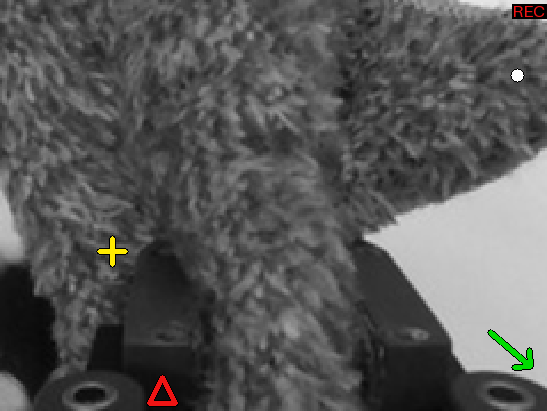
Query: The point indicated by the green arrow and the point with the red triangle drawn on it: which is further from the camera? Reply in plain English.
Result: Of the pair the point indicated by the green arrow and the point with the red triangle drawn on it, the one farther out is the point indicated by the green arrow.
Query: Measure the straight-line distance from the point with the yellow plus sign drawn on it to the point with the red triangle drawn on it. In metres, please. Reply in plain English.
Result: In the real scene, the point with the yellow plus sign drawn on it and the point with the red triangle drawn on it are separated by 0.029 m, point to point.
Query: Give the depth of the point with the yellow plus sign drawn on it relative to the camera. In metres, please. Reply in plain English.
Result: Looking through the camera, the point with the yellow plus sign drawn on it is about 0.098 m away.
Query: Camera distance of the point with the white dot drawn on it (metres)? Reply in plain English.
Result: In this image, the depth of the point with the white dot drawn on it is roughly 0.114 m.
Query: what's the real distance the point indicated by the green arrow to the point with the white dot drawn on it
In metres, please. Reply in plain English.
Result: Measured in 3D, the distance from the point indicated by the green arrow to the point with the white dot drawn on it is 0.174 m.
